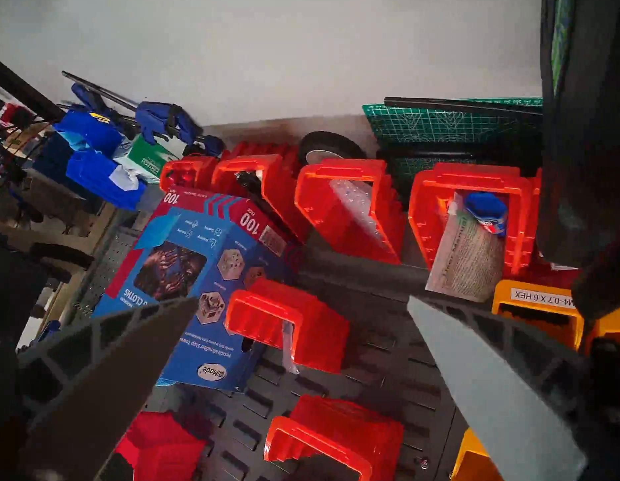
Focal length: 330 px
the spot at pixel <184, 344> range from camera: 37.3 cm
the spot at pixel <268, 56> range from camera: 37.7 cm
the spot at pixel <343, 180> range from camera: 38.5 cm
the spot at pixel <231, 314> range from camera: 38.6 cm
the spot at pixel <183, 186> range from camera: 50.2 cm
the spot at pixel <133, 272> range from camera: 43.9 cm
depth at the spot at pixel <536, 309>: 31.3 cm
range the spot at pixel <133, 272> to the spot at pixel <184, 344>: 14.5 cm
